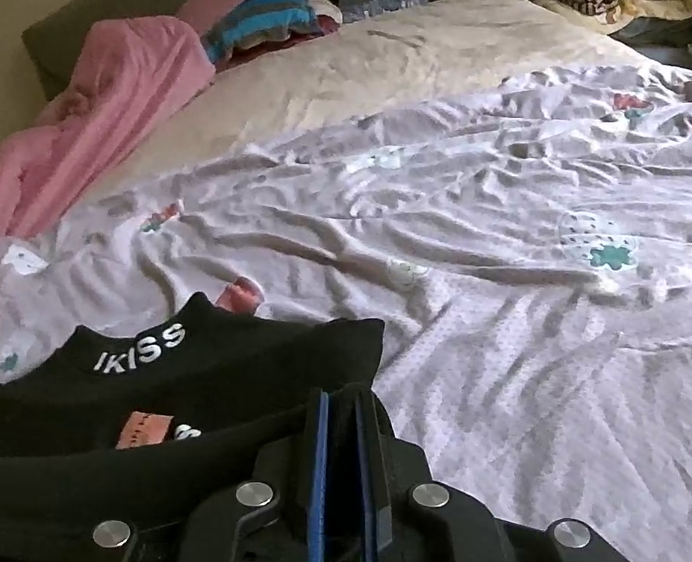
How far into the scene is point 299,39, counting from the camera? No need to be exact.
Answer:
142 cm
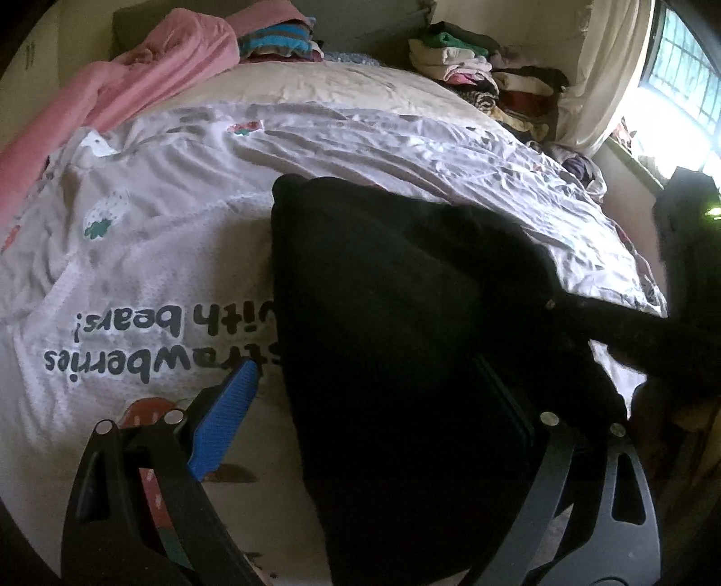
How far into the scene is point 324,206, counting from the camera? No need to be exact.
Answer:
16 cm
